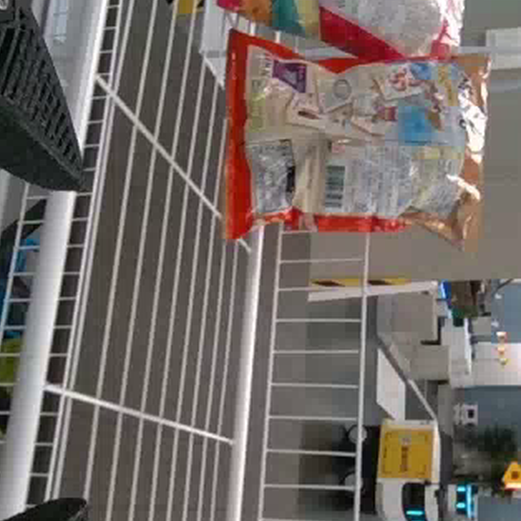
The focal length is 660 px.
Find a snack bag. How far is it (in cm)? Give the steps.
Pixel: (344, 145)
Edge pixels: (230, 134), (481, 149)
Apparent span = √((481 − 230)² + (149 − 134)²) = 251 px
Physical span ≈ 19.6 cm
Distance = focal length × physical span / apparent span = 660 × 19.6 / 251 = 51.5 cm
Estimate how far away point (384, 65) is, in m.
0.526
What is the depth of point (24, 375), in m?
0.294
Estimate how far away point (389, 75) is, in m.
0.519
